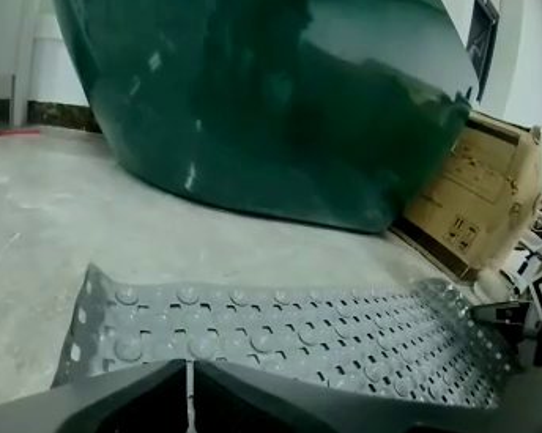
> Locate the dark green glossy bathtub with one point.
(256, 33)
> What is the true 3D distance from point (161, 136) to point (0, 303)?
about 0.321 metres
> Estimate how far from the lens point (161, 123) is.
about 0.335 metres
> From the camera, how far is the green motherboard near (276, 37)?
No green motherboard in view, so I can't say.
